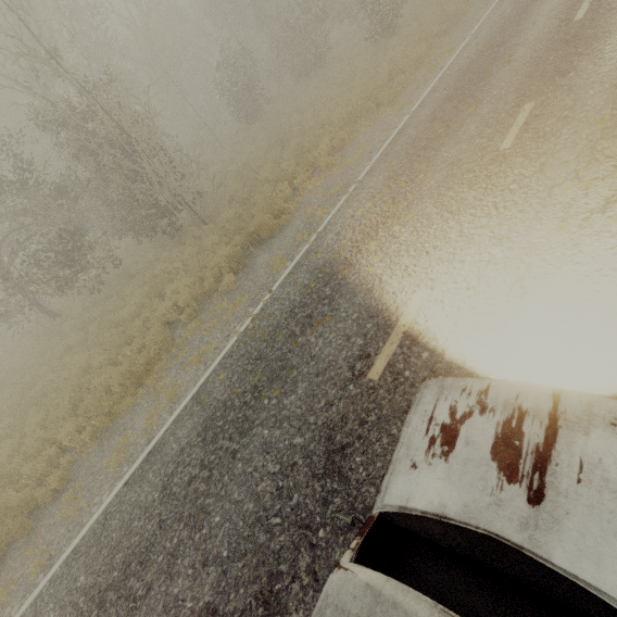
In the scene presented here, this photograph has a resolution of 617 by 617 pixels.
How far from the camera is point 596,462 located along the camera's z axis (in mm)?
2017

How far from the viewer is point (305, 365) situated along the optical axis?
5.30 metres

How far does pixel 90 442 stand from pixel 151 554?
4111 millimetres

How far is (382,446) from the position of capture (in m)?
3.75

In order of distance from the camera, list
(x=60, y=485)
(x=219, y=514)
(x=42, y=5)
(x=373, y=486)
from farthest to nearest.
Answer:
(x=42, y=5) > (x=60, y=485) > (x=219, y=514) > (x=373, y=486)

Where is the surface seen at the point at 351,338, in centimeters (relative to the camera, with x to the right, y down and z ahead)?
(63, 45, 517)

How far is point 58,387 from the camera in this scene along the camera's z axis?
34.4ft

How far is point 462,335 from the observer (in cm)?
419

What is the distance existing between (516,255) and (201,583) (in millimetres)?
5483

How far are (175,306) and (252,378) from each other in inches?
208

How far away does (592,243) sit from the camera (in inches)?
163

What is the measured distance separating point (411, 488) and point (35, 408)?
12088 millimetres

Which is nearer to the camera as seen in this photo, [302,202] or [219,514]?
[219,514]

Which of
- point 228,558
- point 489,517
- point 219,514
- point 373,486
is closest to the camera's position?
point 489,517

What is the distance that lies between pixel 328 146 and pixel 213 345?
331 inches

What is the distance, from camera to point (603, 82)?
20.2 ft

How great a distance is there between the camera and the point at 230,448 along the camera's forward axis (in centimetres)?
497

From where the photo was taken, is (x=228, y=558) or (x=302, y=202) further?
(x=302, y=202)

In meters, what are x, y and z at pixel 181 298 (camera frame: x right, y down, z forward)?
(-3.34, -0.26, 9.09)

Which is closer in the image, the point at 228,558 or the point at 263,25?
the point at 228,558

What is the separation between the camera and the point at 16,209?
13.1 m

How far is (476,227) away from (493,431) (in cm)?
382

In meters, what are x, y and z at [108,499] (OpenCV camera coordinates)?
(-3.48, 3.31, 5.84)
